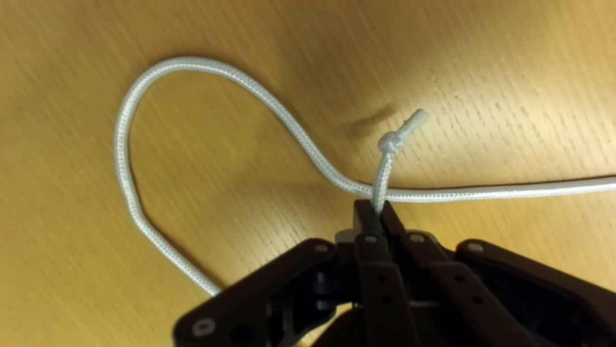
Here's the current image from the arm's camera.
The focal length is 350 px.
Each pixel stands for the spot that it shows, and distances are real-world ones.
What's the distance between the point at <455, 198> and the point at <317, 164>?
About 2.9 in, straight-line.
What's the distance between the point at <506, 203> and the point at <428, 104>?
About 2.7 in, straight-line.
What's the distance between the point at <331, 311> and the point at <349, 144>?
About 3.5 in, straight-line.
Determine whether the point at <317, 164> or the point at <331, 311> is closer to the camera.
The nearer one is the point at <331, 311>.
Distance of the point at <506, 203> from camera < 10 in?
Yes
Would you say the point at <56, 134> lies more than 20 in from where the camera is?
No
